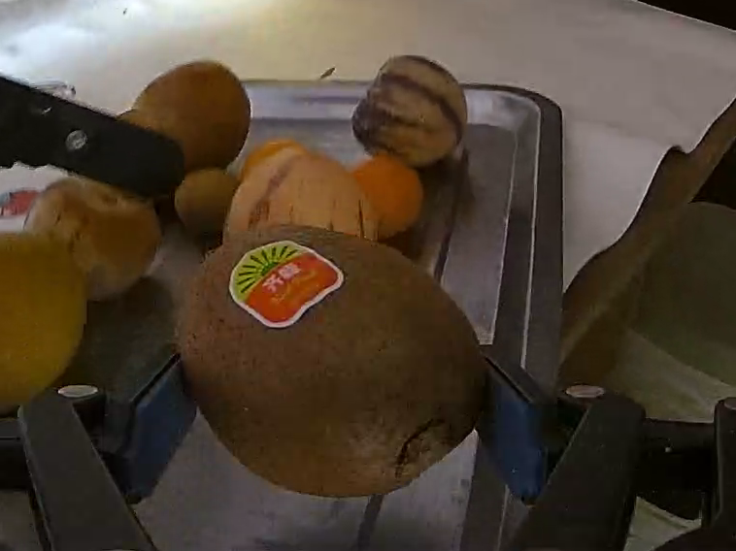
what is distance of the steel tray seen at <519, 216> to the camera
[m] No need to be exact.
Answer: 0.27 meters
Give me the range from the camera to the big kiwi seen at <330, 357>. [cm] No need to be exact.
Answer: 11 centimeters
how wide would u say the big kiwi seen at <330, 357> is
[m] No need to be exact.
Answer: 0.05 meters
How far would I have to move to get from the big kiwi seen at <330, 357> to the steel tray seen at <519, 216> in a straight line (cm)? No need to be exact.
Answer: 18 centimeters
